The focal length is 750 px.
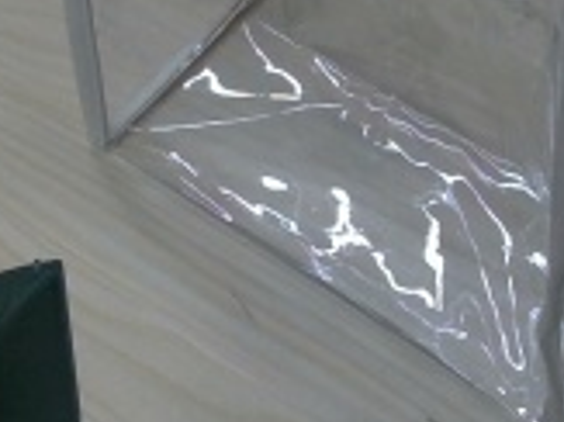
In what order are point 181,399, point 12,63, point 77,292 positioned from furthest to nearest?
point 12,63
point 77,292
point 181,399

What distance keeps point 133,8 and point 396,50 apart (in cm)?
14.5

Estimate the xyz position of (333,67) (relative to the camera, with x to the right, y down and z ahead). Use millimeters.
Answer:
(27, -72, 381)

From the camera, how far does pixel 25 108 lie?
1.275 feet

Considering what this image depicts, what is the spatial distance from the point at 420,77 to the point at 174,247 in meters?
0.146

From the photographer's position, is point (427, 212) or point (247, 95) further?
point (247, 95)

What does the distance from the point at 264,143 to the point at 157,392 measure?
126 mm

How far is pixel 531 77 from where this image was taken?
0.364m

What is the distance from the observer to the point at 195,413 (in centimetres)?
29.5

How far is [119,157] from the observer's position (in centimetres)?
36.6

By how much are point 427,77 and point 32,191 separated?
0.196 meters

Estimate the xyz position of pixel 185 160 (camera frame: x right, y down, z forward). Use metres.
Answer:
(-0.045, -0.023, 0.360)

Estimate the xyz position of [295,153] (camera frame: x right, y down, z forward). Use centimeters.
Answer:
(0.7, -2.7, 35.5)

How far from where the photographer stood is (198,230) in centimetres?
33.9

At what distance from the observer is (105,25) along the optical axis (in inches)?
16.27

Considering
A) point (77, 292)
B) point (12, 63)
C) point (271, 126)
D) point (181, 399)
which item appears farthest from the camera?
point (12, 63)

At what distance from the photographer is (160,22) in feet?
1.349

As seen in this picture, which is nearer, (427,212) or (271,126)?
(427,212)

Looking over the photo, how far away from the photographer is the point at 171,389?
30.1 centimetres

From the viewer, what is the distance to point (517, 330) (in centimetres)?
29.6

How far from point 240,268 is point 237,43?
0.434ft

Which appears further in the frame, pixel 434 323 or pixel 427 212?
pixel 427 212
